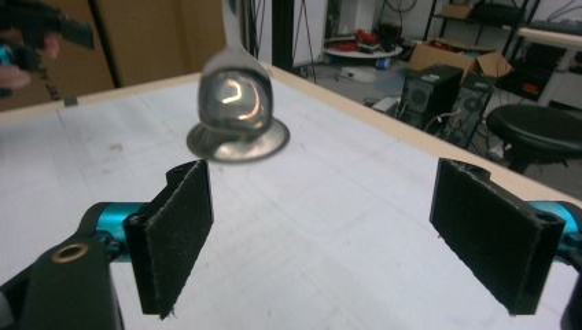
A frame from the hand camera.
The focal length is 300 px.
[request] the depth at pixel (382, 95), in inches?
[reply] 92.6 inches
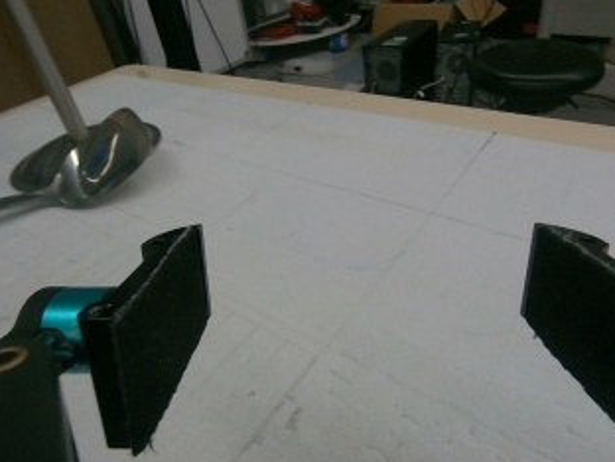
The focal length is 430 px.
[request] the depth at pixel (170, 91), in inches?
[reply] 22.5 inches
